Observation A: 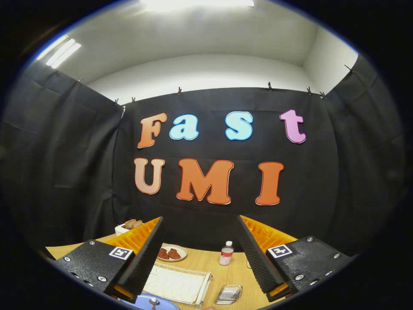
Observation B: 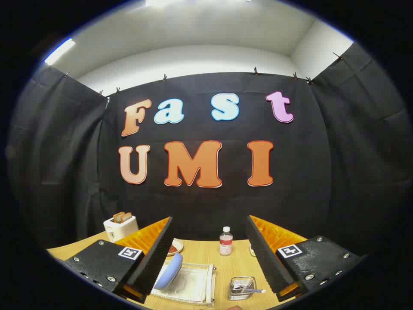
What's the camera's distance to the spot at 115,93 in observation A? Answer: 58.6 inches
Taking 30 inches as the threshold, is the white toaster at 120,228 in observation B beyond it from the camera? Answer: no
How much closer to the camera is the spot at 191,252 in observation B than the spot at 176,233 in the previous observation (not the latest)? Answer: 10.7 inches
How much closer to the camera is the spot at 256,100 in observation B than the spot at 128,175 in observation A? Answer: 6.4 inches
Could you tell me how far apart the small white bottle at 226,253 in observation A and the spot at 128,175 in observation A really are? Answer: 37.2 inches
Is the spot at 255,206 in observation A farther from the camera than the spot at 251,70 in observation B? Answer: no
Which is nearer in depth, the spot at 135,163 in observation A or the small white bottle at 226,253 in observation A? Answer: the small white bottle at 226,253 in observation A
